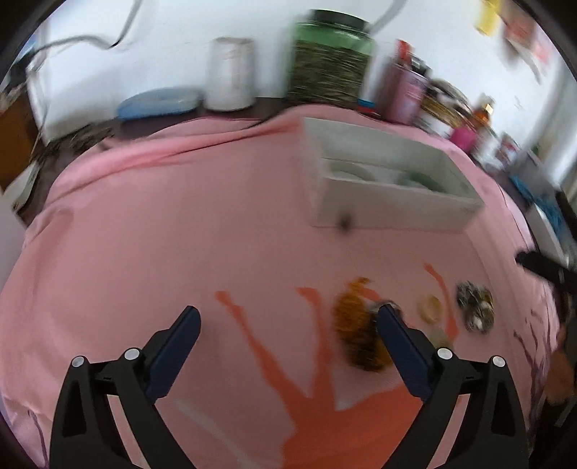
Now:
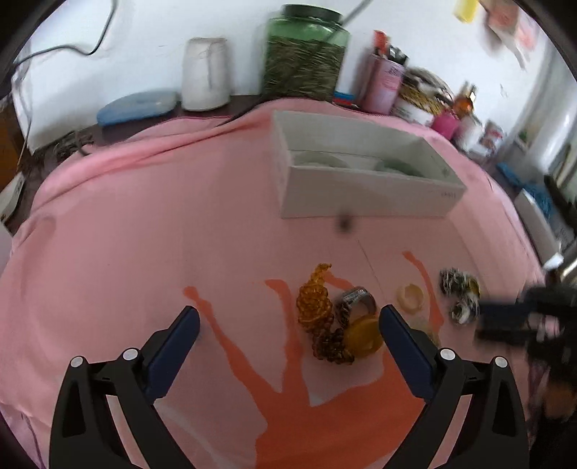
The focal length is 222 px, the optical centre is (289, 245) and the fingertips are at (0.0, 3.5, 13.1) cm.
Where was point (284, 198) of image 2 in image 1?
[318, 208]
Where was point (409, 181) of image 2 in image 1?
[432, 196]
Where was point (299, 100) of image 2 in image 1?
[325, 107]
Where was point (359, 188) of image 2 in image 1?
[390, 201]
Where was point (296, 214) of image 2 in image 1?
[327, 224]
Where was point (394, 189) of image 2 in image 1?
[419, 204]
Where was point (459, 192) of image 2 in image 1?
[475, 207]
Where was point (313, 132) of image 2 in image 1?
[343, 142]
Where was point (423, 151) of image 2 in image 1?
[444, 165]
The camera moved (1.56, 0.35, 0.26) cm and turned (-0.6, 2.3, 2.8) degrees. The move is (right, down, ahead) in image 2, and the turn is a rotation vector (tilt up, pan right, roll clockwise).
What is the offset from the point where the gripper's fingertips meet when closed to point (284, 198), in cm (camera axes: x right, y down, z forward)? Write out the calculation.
In image 1: (318, 208)
Lens distortion: small
Corrected for the turn = (318, 208) rotated by (0.6, -2.3, -2.8) degrees = (307, 205)
Shift in x = 307 − 284 = 23 px
Pixels from centre = 307 − 289 = 18 px
Depth = (focal length × move right − pixels from centre × move ahead) / shift = (222 × 1.56 − 18 × 0.26) / 23 = (346.32 − 4.68) / 23 = 341.64 / 23 = 14.9 cm
Right of the camera = (x − centre x) × depth / focal length = (284 − 289) × 14.9 / 222 = -0.3 cm
Down from the camera = (y − centre y) × depth / focal length = (198 − 245) × 14.9 / 222 = -3.2 cm
Offset = (right, down, depth) − fingertips = (-0.3, -3.2, 14.9) − (0.0, 3.5, 13.1) = (-0.3, -6.7, 1.8) cm
Is that point where the fingertips would close? no
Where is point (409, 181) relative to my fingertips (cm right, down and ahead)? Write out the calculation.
In image 1: (432, 196)
Lens distortion: too large to triangulate
Estimated depth ≈ 14.7 cm
Right of the camera ≈ 9.2 cm
Down from the camera ≈ -4.9 cm
Offset = (right, down, depth) − fingertips = (9.2, -4.9, 14.7) − (0.0, 3.5, 13.1) = (9.2, -8.4, 1.6) cm
Is that point where the fingertips would close? no
